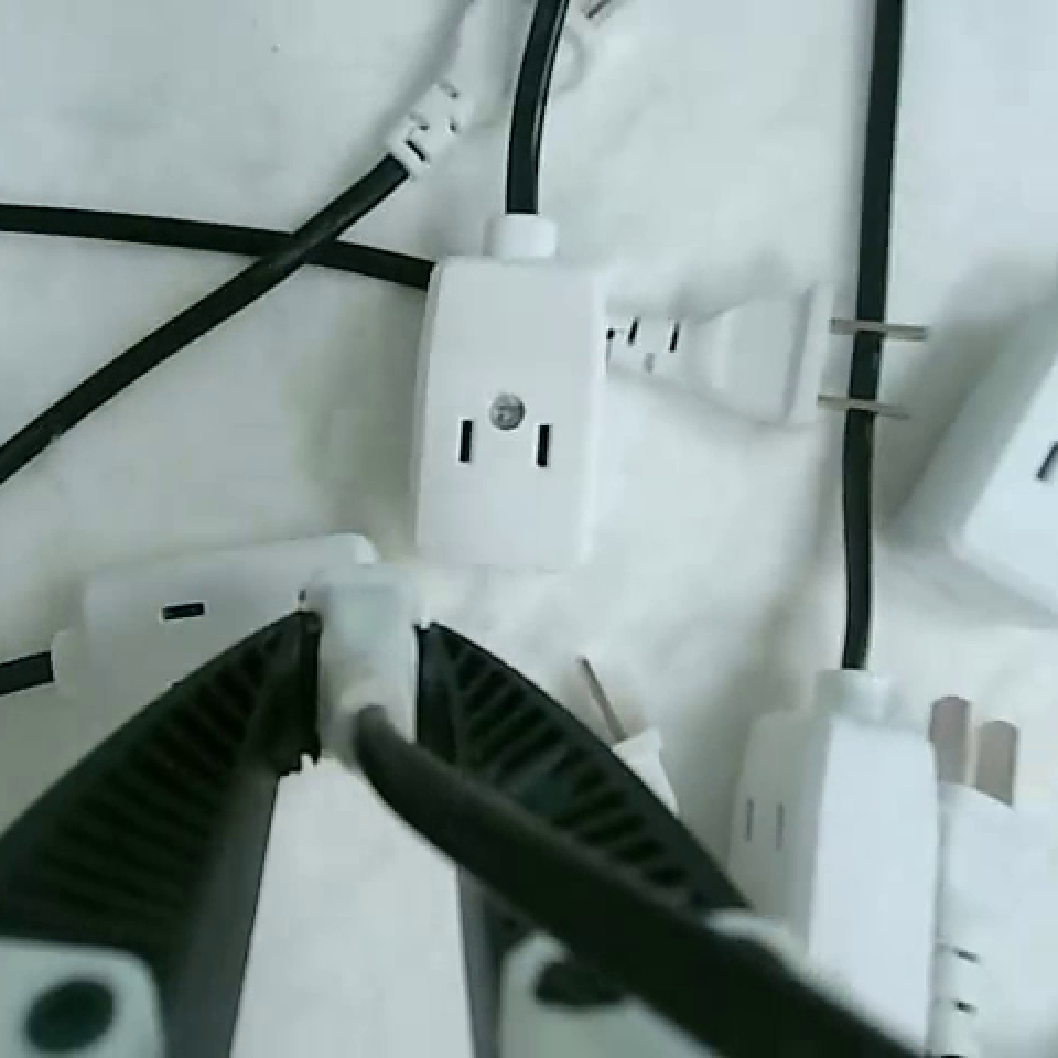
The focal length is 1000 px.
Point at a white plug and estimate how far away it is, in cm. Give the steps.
Position in the image: (510, 391)
Edges: (496, 564), (523, 217)
Size in pixels = sqrt((523 - 496)**2 + (564 - 217)**2) = 348 px
Actual size ~ 5.5 cm
Distance from the camera = focal length * actual size / size in pixels = 1000 * 5.5 / 348 = 15.8 cm
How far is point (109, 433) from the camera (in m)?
0.181
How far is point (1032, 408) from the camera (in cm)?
15.3
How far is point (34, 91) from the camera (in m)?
0.189
